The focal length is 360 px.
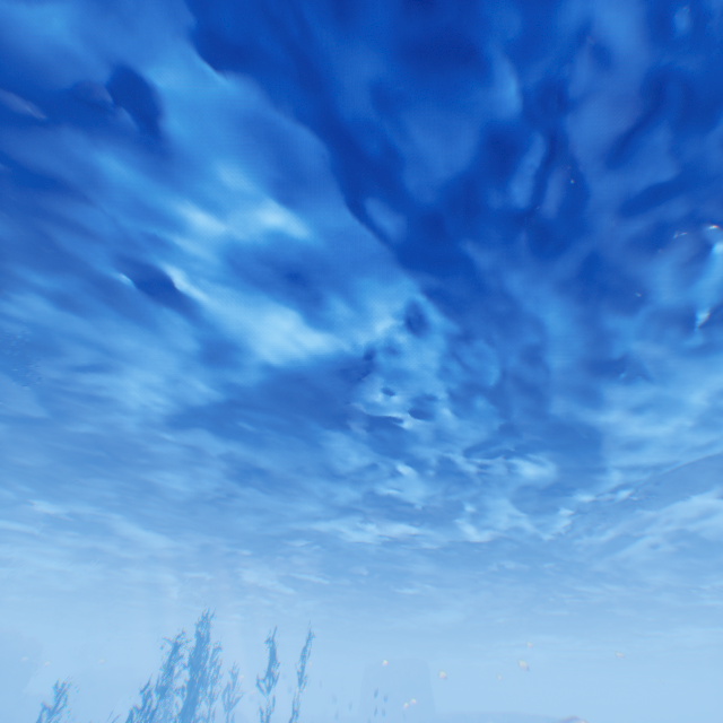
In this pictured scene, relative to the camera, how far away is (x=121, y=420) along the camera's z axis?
1313 cm

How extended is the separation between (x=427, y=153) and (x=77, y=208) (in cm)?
725

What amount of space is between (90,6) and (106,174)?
254 cm

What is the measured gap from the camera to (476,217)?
7324 millimetres

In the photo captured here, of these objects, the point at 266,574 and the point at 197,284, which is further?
the point at 266,574

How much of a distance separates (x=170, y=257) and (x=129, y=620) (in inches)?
2127

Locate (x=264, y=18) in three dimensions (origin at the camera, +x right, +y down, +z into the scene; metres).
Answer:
(-1.44, -5.10, 5.38)

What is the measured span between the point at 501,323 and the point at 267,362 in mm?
6540

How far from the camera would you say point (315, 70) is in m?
5.79

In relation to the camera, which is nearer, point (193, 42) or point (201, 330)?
point (193, 42)

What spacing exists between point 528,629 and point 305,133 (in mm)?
46445

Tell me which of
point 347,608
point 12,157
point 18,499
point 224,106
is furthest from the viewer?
point 347,608

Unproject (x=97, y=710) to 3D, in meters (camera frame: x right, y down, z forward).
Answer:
(-27.93, 36.91, 38.28)

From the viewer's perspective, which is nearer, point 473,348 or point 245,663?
point 473,348

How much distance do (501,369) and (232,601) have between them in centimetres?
3559

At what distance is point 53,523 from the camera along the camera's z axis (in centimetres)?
2102

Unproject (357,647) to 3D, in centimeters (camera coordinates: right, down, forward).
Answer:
(-55, 4003, 5053)

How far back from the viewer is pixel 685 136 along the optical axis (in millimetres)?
6176

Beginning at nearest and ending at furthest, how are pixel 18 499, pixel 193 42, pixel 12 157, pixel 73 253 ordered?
pixel 193 42 < pixel 12 157 < pixel 73 253 < pixel 18 499

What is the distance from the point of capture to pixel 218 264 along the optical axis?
8375mm

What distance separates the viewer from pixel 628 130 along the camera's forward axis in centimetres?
616

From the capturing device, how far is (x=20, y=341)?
1048cm

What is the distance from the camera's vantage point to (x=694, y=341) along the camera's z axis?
30.6ft
